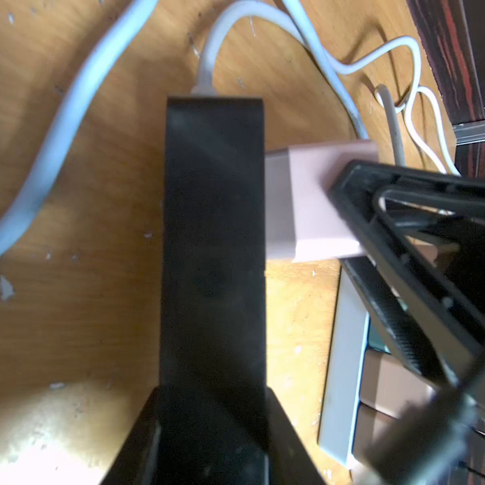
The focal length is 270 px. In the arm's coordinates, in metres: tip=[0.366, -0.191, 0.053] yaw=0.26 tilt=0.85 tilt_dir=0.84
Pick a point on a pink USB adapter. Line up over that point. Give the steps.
Pink USB adapter: pixel (296, 201)
Spot straight below the gripper: (146, 360)
Gap right in the image ≈ 0.036 m
Gap up in the image ≈ 0.065 m
Image right, in the arm's axes = (cos(yaw), sin(yaw)) = (cos(0.26), sin(0.26)) = (0.966, 0.257)
Image up, in the arm's axes = (-sin(yaw), cos(yaw)) = (-0.257, 0.966)
Move = gap right × image right + gap up × image up = 0.036 × (0.966, 0.257) + 0.065 × (-0.257, 0.966) = (0.018, 0.072) m
Target = tip + move = (0.366, -0.191) + (0.018, 0.072) = (0.384, -0.119) m
Distance to move = √(0.018² + 0.072²) = 0.074 m
Lined up before the move (within 0.02 m)? 0.074 ≥ 0.02, so no
